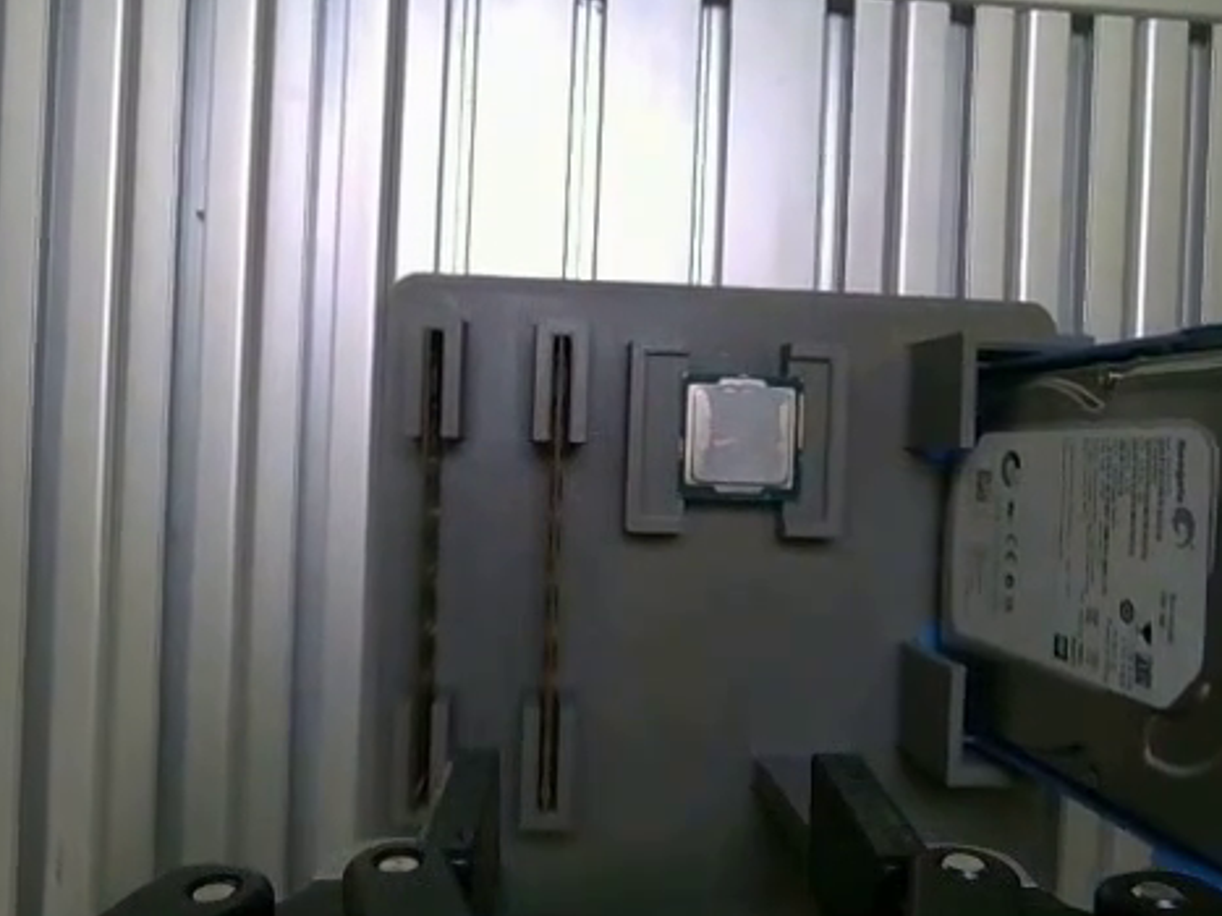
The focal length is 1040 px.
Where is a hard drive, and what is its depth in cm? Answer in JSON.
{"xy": [1131, 579], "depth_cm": 22.3}
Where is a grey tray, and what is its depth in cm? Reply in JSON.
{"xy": [660, 668], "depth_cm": 31.3}
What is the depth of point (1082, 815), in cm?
32.8
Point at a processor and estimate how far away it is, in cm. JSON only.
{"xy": [736, 440], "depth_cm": 30.2}
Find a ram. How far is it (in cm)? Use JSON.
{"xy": [550, 579], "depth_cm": 30.7}
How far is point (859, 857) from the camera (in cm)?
11.9
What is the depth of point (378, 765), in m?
0.31
